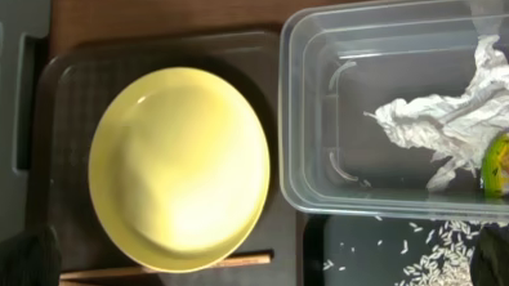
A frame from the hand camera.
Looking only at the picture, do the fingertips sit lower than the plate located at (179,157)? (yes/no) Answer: yes
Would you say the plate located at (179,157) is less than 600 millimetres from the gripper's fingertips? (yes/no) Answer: yes
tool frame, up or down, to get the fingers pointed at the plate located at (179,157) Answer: down
